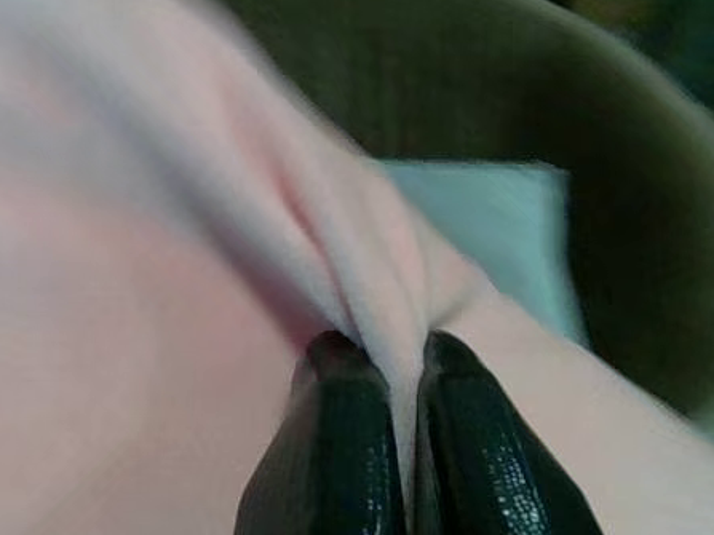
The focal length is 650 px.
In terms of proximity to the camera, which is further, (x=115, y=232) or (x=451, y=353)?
(x=115, y=232)

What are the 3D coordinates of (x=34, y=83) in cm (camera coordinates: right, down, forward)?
(-5.5, -3.1, 10.9)

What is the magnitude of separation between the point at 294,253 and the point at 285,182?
12 millimetres

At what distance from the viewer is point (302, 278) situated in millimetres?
97

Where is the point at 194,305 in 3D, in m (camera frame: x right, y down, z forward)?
(-0.028, 0.007, 0.108)

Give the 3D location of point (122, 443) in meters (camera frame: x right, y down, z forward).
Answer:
(-0.036, 0.027, 0.096)

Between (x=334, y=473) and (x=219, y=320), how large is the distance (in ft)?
0.153

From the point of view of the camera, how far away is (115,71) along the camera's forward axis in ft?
0.353

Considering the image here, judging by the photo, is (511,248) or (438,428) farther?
(511,248)

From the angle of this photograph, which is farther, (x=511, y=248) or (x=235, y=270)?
(x=511, y=248)

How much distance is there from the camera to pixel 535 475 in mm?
66

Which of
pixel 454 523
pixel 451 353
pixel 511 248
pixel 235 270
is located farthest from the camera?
pixel 511 248

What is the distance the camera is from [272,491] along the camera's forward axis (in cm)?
6.7

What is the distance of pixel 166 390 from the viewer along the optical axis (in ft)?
0.333

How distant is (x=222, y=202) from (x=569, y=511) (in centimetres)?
6.9

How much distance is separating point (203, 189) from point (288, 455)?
53 mm

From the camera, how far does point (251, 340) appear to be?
0.103m

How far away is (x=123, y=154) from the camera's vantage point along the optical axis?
0.111 meters

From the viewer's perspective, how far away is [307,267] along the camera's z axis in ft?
0.318

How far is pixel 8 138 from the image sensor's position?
4.31 inches

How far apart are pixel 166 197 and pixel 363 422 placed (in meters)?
0.058

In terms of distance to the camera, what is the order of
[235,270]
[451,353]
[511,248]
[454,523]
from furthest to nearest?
[511,248]
[235,270]
[451,353]
[454,523]

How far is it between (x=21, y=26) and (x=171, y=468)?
0.252 feet
